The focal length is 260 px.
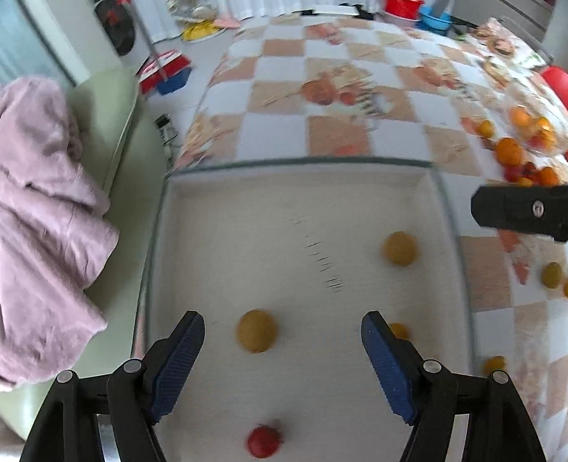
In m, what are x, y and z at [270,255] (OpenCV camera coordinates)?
(-0.009, 0.018, 0.182)

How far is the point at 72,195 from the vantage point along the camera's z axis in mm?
305

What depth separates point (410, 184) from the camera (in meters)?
0.198

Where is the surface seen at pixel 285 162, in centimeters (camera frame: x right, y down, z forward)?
(0.1, -4.9, 17.8)

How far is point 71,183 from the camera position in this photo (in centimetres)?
29.5

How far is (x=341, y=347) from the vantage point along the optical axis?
154 mm

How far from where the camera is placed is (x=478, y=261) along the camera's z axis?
17.2cm

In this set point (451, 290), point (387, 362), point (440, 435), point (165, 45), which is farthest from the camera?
point (165, 45)

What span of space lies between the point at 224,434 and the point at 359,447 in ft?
0.314

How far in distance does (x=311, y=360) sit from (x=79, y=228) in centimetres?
39.1

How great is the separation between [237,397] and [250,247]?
0.354 ft

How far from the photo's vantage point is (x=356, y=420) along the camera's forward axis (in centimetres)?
13.3

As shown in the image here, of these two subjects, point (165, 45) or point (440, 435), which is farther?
point (165, 45)

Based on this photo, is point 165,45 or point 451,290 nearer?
point 451,290

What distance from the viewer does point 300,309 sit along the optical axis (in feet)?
0.544

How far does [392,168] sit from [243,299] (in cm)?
14.6

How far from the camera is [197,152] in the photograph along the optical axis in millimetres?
231

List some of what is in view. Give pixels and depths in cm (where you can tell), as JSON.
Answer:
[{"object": "checked tablecloth", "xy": [330, 137], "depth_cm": 23.4}, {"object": "pale green seat", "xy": [114, 129], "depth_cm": 48.5}, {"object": "small orange fruit", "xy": [398, 330]}, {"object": "red tomato", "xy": [264, 441], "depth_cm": 11.6}]
